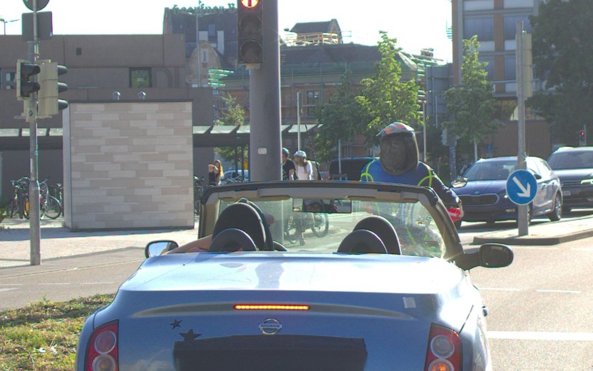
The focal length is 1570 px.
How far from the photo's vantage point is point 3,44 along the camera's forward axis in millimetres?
71324

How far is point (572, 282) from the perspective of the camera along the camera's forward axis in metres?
18.8

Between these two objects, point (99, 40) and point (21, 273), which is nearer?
point (21, 273)

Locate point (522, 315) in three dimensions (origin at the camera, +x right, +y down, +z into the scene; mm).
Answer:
(2183, 1247, 15097)

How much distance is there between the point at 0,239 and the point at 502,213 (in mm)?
10099

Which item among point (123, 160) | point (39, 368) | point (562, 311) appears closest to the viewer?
point (39, 368)

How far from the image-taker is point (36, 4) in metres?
24.9

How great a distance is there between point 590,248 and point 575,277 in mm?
5257

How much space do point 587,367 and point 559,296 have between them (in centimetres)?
563

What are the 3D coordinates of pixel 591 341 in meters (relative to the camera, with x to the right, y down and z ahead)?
(2.46, 1.30, 13.04)

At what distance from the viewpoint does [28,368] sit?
34.1ft

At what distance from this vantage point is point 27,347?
11.3 meters

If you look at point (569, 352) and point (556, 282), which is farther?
point (556, 282)

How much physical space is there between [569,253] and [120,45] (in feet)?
166

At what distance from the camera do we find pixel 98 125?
34515mm

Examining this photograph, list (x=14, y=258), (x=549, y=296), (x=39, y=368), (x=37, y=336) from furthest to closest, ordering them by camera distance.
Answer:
(x=14, y=258) > (x=549, y=296) > (x=37, y=336) > (x=39, y=368)

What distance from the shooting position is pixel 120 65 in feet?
237

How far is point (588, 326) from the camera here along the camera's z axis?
1420 centimetres

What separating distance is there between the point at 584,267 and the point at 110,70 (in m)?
52.9

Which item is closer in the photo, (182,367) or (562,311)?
(182,367)

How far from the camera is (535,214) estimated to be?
3193 centimetres

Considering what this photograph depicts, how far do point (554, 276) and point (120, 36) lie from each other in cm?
5441

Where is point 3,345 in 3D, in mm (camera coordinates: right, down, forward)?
(-2142, 1163, 11487)
